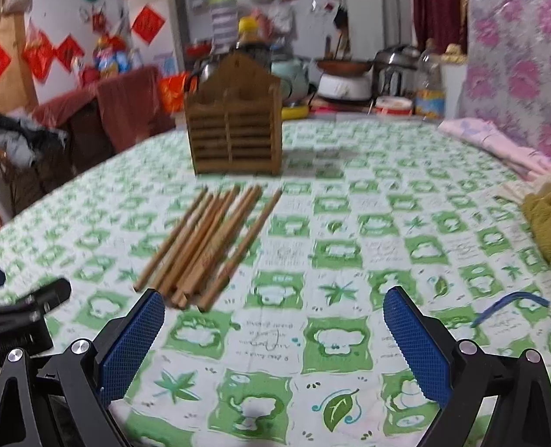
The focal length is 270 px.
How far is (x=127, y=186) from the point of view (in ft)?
1.326

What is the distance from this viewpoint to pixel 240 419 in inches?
4.51

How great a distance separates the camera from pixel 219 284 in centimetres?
21.0

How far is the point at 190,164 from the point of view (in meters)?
0.469

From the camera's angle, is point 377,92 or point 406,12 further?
point 406,12

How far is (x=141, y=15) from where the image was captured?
5.885 ft

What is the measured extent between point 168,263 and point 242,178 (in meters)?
0.203

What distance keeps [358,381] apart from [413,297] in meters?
0.084

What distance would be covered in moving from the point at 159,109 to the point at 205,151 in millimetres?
2084

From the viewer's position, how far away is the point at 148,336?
8.8 cm

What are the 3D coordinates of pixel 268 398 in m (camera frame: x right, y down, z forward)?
(-0.004, 0.098, 0.126)

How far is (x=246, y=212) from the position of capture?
0.312 metres

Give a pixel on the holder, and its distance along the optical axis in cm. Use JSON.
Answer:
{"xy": [234, 132], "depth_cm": 37.8}

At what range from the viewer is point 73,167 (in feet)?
6.178

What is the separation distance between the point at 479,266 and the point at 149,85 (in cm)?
241.2

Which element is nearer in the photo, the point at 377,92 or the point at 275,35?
the point at 377,92

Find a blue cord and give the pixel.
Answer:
(500, 306)

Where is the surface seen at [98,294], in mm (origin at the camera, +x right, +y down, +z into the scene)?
(-156, 64, 194)

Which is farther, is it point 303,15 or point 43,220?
point 303,15
